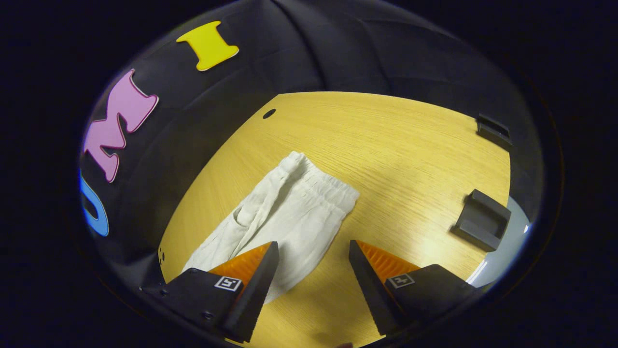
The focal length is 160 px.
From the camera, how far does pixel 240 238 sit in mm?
196

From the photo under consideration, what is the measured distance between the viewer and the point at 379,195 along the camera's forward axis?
0.531ft

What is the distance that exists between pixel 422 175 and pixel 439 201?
0.042 m

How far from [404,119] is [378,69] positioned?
1.531 feet

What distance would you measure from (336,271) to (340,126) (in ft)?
0.842

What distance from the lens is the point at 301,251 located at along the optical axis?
0.517 ft

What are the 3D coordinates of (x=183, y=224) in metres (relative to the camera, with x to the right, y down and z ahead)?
(-0.390, 0.161, 0.338)

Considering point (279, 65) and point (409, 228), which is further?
point (279, 65)

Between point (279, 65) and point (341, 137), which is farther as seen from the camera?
point (279, 65)

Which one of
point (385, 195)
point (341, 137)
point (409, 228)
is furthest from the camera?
point (341, 137)

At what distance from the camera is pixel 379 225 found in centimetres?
14.4

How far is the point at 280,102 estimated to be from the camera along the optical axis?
1.633ft

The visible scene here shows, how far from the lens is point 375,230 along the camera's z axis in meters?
0.142

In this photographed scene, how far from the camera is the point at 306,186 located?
0.206 metres

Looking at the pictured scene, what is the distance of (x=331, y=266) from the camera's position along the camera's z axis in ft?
0.455

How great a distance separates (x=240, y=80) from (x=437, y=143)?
61.1 cm

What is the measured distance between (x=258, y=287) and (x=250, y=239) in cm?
13.7

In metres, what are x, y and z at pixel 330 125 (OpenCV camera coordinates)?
(0.039, -0.116, 0.283)

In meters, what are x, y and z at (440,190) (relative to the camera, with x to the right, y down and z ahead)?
(0.146, 0.016, 0.126)

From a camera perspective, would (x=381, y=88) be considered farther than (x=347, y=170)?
Yes

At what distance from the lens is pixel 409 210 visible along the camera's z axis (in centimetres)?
13.5

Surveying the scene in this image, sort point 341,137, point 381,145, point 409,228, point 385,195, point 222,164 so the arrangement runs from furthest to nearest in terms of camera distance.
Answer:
point 222,164 → point 341,137 → point 381,145 → point 385,195 → point 409,228

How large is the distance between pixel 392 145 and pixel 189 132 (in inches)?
22.53
